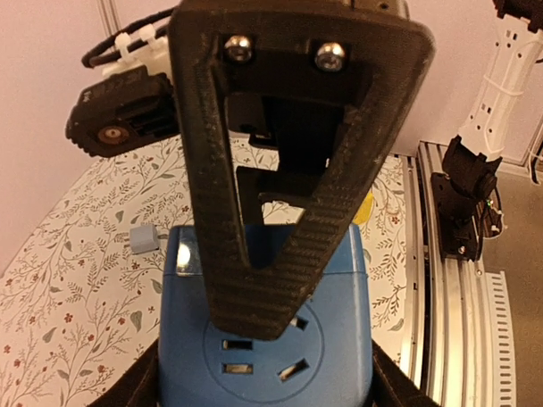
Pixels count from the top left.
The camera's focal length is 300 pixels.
Compute the depth of the spot at pixel x=507, y=44 in camera coordinates. In centimetres, please. Just the number.

25.5

Compare the depth of the spot at pixel x=171, y=369 and the spot at pixel x=136, y=140. Which is farther?

spot at pixel x=136, y=140

Compute the depth of the spot at pixel x=251, y=275 in camera coordinates. In centimetres, please. Just the number.

6.1

What's the distance to the spot at pixel x=79, y=1 from the camera position, in centimetres? Just the number.

48.5

What distance is the spot at pixel x=139, y=351 from the camera at, in centimetres? Just the number.

34.7

Say the depth of the spot at pixel x=30, y=353. In centimetres, please. Just the number.

32.8

Estimate how far the spot at pixel x=136, y=140 lies from the spot at pixel x=79, y=1 in the physical scene. In centimetres, please. Just the number.

65.6

